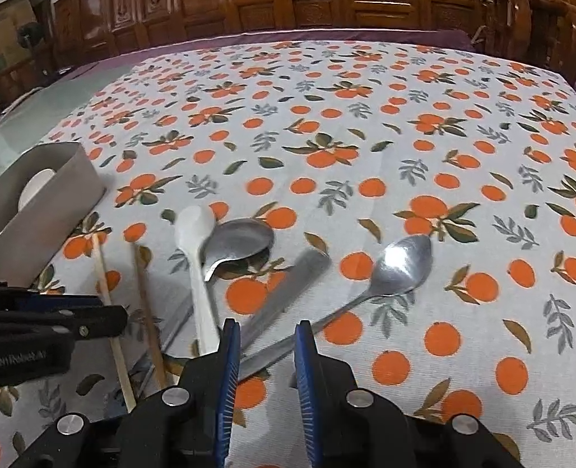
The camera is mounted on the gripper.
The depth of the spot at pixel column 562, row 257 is 183 millimetres.
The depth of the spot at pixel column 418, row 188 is 247 millimetres.
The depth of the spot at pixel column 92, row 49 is 1449 millimetres.
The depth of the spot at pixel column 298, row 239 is 227 millimetres.
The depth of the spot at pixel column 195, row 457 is 61 millimetres.
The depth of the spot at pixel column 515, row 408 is 128 millimetres.
